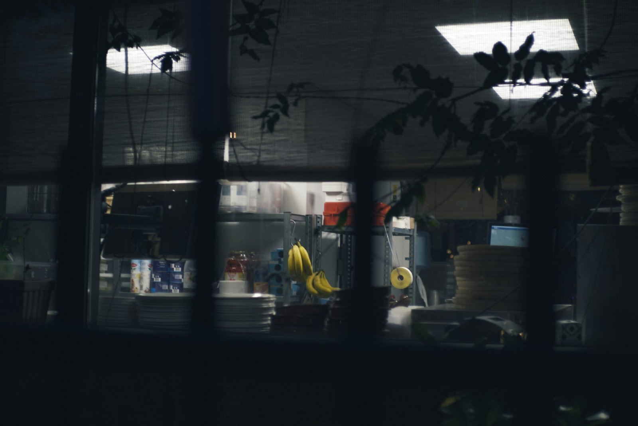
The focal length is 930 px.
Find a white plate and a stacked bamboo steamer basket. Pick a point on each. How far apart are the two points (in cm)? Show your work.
White plate: at (245, 296), depth: about 401.5 cm
Stacked bamboo steamer basket: at (491, 277), depth: about 389.1 cm
Gap in the image plane: about 104.6 cm
Depth gap = 401.5 - 389.1 = 12.4 cm
Straight-line distance = sqrt(gap in the image plane^2 + depth gap^2) = sqrt(104.6^2 + 12.4^2) = 105.3 cm
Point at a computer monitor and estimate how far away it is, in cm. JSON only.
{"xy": [152, 229], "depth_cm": 433.4}
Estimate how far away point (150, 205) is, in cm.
432.5
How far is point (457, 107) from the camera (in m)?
3.97
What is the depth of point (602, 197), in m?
3.84
